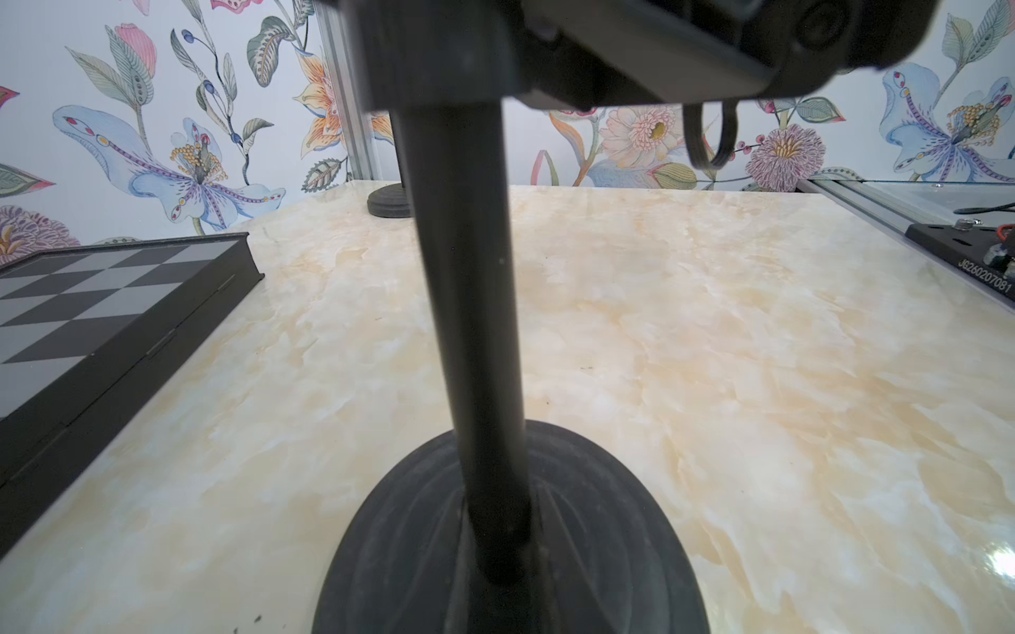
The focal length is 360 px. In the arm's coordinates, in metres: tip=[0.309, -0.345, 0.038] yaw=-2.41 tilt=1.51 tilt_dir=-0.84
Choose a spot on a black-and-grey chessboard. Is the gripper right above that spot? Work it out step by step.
Black-and-grey chessboard: at (111, 308)
Spot straight below the gripper: (508, 590)
Error right in the image ≈ -0.222 m
Error up in the image ≈ 0.117 m
Image right, in the arm's axes = (cos(yaw), sin(yaw)) = (cos(-2.41), sin(-2.41)) = (-0.744, -0.668)
Image up, in the arm's axes = (-sin(yaw), cos(yaw)) = (0.668, -0.744)
Move = error right * image right + error up * image up = -0.222 * (-0.744, -0.668) + 0.117 * (0.668, -0.744) = (0.243, 0.061) m
Target = tip + move = (0.309, -0.345) + (0.243, 0.061) = (0.552, -0.284) m
Length of the move = sqrt(0.243^2 + 0.061^2) = 0.251 m
Lined up (within 0.02 m)? 0.251 >= 0.02, so no
